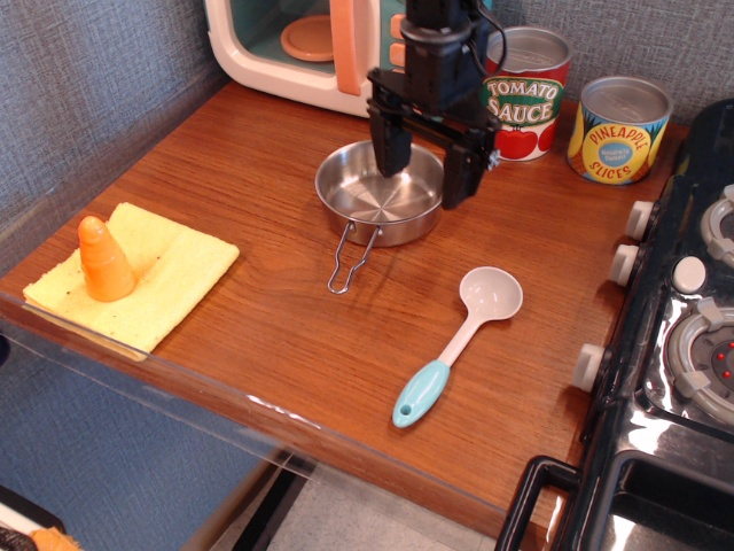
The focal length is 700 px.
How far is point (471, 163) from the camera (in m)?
0.417
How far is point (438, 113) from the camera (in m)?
0.411
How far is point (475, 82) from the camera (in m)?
0.426
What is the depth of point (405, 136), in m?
0.470
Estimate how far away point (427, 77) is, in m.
0.403
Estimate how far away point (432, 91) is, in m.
0.405
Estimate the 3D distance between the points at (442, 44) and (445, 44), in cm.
0.2
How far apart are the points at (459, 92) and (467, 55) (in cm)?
2.2
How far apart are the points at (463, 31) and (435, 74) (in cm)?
2.8
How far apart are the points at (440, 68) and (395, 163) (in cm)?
9.4
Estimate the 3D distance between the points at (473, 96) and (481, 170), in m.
0.045
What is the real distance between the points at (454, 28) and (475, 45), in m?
0.028
